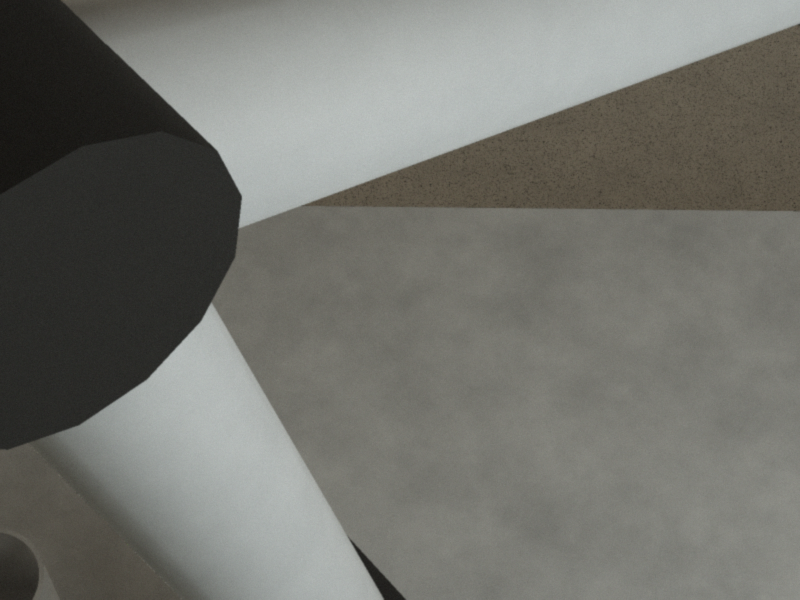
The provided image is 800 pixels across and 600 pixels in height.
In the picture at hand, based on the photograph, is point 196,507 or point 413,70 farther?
point 196,507

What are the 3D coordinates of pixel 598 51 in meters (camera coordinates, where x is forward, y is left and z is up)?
(0.556, -0.074, 0.093)

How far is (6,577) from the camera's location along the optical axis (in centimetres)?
101.6

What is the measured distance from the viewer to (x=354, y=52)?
46.0 centimetres

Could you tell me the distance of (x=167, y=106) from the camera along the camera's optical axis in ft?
1.275

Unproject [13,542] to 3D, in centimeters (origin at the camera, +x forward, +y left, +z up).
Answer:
(97.0, 25.2, -15.8)

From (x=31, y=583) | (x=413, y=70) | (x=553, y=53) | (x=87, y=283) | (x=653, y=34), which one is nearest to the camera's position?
(x=87, y=283)

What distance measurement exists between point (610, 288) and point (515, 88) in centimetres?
67.8

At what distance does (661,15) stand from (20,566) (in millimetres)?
623

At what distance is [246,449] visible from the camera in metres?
0.544

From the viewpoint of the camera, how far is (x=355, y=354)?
3.776 feet

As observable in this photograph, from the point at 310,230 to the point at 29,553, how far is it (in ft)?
1.232

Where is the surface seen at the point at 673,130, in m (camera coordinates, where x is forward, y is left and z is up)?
(2.093, -0.384, 0.238)

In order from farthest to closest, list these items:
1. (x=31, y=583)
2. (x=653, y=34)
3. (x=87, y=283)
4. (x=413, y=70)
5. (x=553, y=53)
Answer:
1. (x=31, y=583)
2. (x=653, y=34)
3. (x=553, y=53)
4. (x=413, y=70)
5. (x=87, y=283)

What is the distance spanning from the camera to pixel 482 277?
47.00 inches

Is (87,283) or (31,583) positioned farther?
(31,583)

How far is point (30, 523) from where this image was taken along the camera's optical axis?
1.067 metres

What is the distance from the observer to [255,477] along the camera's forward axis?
0.561 metres

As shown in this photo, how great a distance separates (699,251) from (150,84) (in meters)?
0.860

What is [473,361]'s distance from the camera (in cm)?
114.7

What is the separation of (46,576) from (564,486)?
0.372 metres

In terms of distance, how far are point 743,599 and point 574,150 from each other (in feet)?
3.676

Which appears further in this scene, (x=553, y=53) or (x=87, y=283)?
(x=553, y=53)
